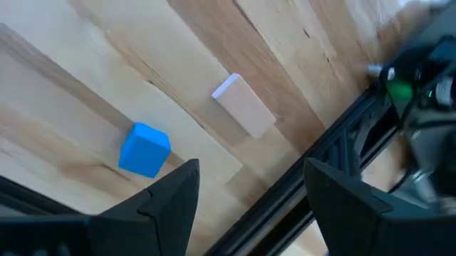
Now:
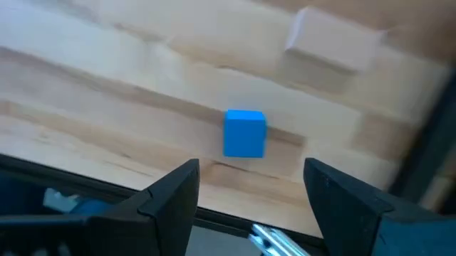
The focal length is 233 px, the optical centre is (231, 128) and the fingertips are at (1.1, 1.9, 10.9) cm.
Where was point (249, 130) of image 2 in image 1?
[153, 152]
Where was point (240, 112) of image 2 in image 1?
[150, 130]
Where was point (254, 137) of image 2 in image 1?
[153, 159]
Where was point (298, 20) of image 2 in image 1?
[230, 79]
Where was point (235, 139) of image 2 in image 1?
[136, 155]
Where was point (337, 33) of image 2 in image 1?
[251, 104]
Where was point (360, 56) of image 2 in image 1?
[258, 128]
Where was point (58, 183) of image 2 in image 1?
out of view
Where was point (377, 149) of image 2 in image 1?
[240, 194]
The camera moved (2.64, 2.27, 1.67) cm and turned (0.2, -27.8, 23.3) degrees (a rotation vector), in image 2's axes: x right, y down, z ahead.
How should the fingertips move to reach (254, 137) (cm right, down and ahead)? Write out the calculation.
In image 1: (153, 159)
Lens distortion: small
With the camera's turn undone = (153, 159) rotated by (-0.2, 27.8, -23.3) degrees = (284, 164)
Disparity in x = 284 - 254 = 30 px
Pixels from centre = 284 - 231 = 53 px
Depth = (focal length × move right - pixels from centre × move ahead) / disparity = (233 × 2.64 - 53 × 1.67) / 30 = (615.12 - 88.51) / 30 = 526.61 / 30 = 17.6 cm
Right of the camera = (x - centre x) × depth / focal length = (254 - 231) × 17.6 / 233 = 1.7 cm
Down from the camera = (y - centre y) × depth / focal length = (137 - 128) × 17.6 / 233 = 0.7 cm
Offset = (right, down, depth) - fingertips = (1.7, 0.7, 17.6) - (1.1, 1.9, 10.9) = (0.6, -1.2, 6.7) cm
Between the fingers? no
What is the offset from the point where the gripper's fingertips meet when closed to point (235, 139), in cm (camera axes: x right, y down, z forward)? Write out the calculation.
In image 1: (136, 155)
Lens distortion: small
With the camera's turn undone = (136, 155) rotated by (-0.2, 27.8, -23.3) degrees = (268, 165)
Disparity in x = 268 - 235 = 33 px
Pixels from centre = 268 - 231 = 37 px
Depth = (focal length × move right - pixels from centre × move ahead) / disparity = (233 × 2.64 - 37 × 1.67) / 33 = (615.12 - 61.79) / 33 = 553.33 / 33 = 16.8 cm
Right of the camera = (x - centre x) × depth / focal length = (235 - 231) × 16.8 / 233 = 0.3 cm
Down from the camera = (y - centre y) × depth / focal length = (139 - 128) × 16.8 / 233 = 0.8 cm
Offset = (right, down, depth) - fingertips = (0.3, 0.8, 16.8) - (1.1, 1.9, 10.9) = (-0.8, -1.1, 5.9) cm
Between the fingers? no
